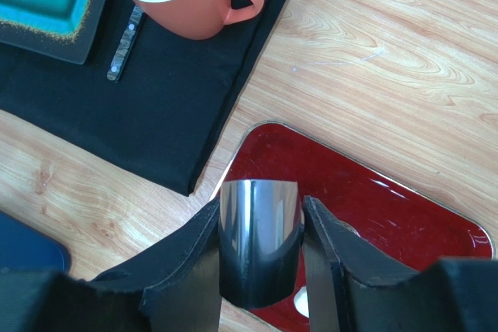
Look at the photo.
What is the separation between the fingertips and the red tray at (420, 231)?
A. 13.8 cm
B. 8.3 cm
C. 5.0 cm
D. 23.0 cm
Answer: D
